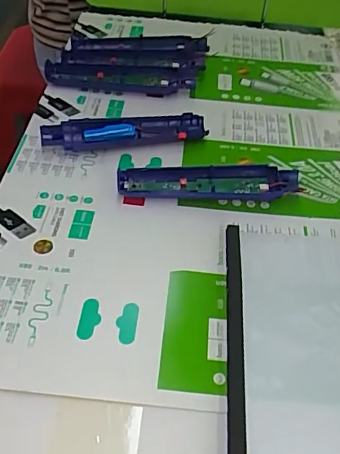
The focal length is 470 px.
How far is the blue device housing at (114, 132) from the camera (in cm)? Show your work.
Endpoints: (40, 141), (208, 130)
True size ≈ 17.4 cm
Size in the image = √((208 − 40)² + (141 − 130)²) = 168 px
Distance = focal length × true size ÷ size in the image = 470 × 17.4 ÷ 168 = 48.7 cm
